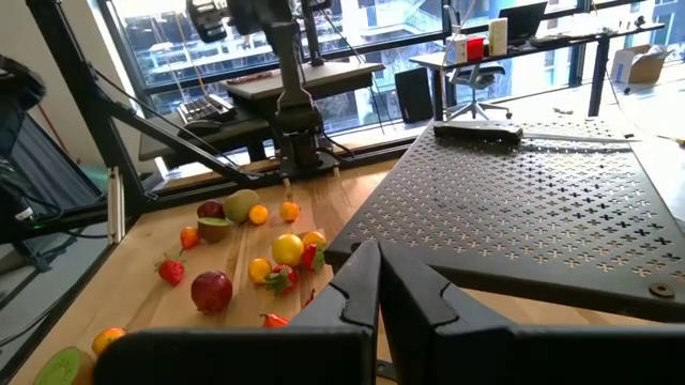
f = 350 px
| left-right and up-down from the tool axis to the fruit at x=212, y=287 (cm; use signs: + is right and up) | -17.1, -18.5 |
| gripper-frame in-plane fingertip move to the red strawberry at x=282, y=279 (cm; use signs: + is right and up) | -9.4, -18.7 |
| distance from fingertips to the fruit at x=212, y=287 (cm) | 34.8 |
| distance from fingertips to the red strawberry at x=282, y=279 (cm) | 33.2 |
